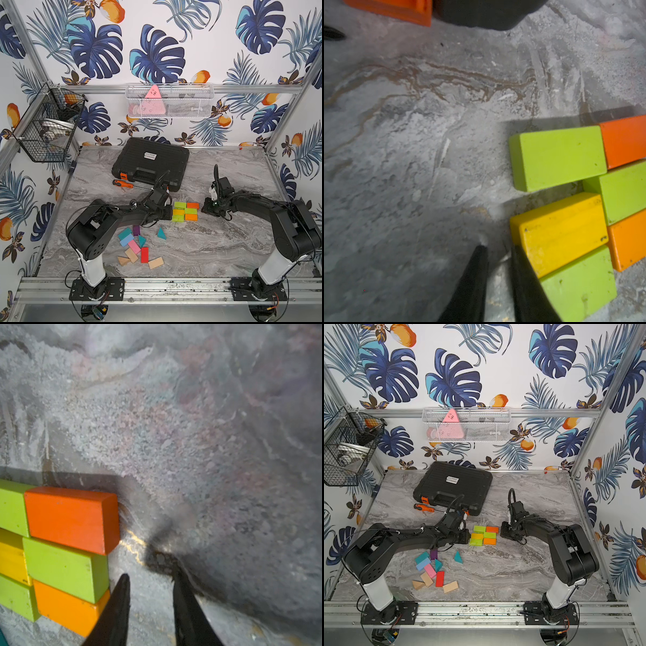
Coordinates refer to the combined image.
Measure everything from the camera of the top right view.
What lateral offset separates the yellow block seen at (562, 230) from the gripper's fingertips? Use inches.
1.3 in right.
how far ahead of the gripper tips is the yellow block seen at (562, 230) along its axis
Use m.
0.009 m.
